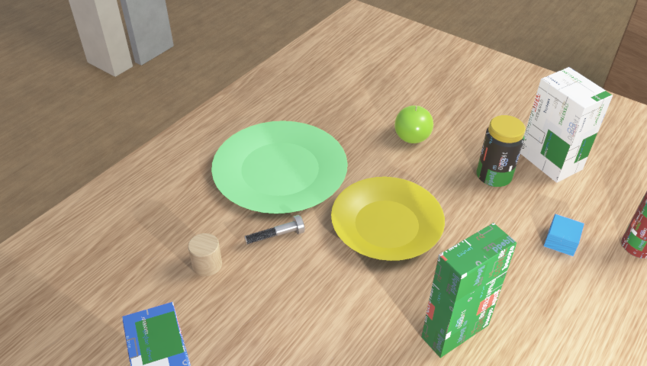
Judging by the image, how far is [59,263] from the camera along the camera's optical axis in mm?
980

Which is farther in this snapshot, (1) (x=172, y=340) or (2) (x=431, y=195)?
(2) (x=431, y=195)

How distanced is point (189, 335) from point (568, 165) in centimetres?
69.3

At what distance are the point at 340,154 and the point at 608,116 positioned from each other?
55.1 centimetres

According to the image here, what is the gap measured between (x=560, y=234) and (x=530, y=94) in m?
0.41

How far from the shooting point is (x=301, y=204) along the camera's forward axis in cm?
105.4

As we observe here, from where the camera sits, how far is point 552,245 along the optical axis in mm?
1000

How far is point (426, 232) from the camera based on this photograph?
1015 millimetres

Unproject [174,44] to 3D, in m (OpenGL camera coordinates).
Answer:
(-0.640, 0.594, -2.697)

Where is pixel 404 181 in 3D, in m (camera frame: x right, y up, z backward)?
(0.140, 0.002, -1.082)

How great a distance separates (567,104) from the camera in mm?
1025

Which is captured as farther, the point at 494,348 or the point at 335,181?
the point at 335,181

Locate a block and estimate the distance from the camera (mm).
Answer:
[564,235], 984 mm

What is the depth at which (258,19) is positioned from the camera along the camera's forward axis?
2.85 m

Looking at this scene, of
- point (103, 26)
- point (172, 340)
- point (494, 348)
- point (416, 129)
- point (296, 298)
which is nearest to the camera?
point (172, 340)

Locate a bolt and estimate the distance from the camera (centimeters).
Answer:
[277, 230], 100.2 centimeters

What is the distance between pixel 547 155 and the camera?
1.11 m

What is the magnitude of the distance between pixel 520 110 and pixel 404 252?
46.2 cm

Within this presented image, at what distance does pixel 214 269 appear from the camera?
3.148ft
